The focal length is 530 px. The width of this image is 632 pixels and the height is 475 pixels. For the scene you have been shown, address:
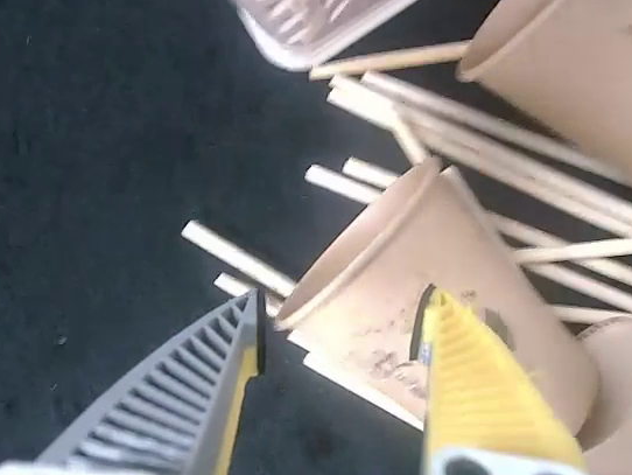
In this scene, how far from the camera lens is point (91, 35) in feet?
0.773

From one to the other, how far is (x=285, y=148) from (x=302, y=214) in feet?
0.094

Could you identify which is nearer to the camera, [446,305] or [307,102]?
[446,305]

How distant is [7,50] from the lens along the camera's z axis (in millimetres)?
244

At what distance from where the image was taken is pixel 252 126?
225 mm

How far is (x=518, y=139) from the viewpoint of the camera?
0.205 meters

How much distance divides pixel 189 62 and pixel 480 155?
12.9 centimetres

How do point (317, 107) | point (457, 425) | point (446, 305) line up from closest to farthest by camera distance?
1. point (457, 425)
2. point (446, 305)
3. point (317, 107)

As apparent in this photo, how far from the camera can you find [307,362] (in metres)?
0.230

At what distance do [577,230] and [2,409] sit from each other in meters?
0.273

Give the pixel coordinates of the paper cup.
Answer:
(406,245)

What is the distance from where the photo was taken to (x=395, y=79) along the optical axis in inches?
8.38

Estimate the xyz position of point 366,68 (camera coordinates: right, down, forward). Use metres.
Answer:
(0.021, -0.068, 0.213)

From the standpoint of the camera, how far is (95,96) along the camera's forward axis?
0.779 ft

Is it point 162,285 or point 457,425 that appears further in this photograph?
point 162,285

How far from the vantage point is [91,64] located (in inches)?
9.32

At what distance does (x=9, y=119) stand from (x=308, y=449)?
203 millimetres

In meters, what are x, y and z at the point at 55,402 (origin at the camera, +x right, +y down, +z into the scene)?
(-0.124, 0.078, 0.255)
